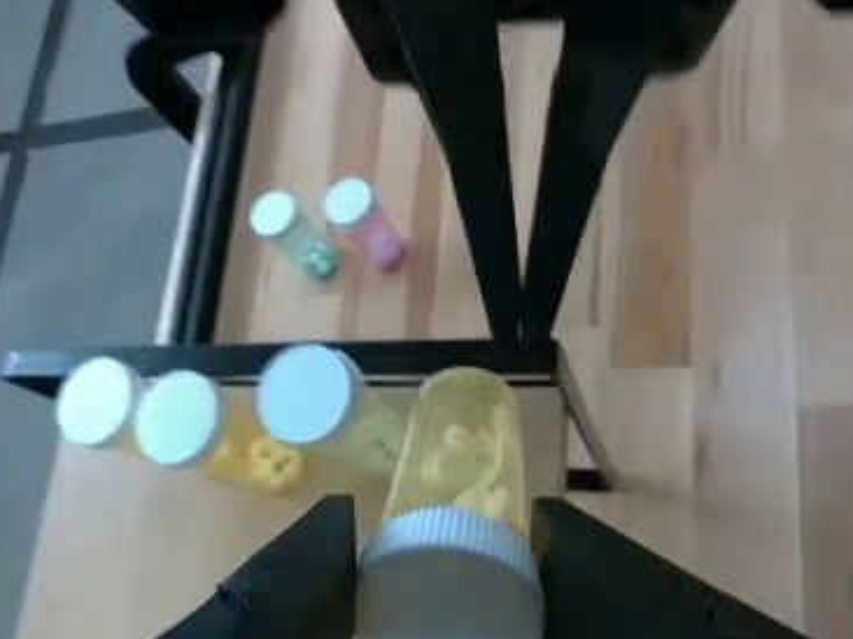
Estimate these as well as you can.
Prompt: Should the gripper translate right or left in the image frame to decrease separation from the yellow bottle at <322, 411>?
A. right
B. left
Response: B

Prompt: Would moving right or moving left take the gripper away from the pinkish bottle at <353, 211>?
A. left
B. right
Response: B

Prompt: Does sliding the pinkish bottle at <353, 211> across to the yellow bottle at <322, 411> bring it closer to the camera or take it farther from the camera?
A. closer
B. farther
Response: A

